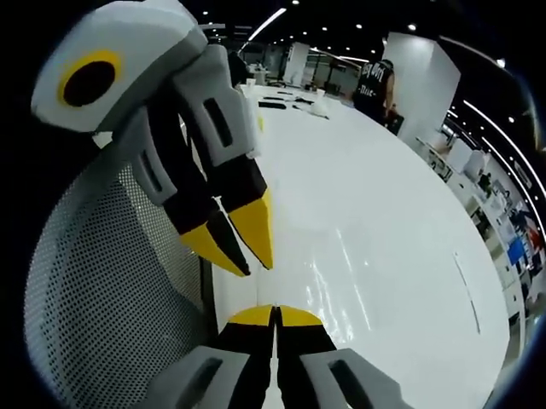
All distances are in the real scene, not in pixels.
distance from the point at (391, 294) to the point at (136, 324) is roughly 32.2 cm
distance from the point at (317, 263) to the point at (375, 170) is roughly 39.9 cm
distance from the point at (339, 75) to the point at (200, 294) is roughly 556.7 cm
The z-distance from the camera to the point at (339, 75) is 353.1 cm.
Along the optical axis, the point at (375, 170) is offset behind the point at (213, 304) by 28.5 cm.
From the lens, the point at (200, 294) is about 19.2 cm away.
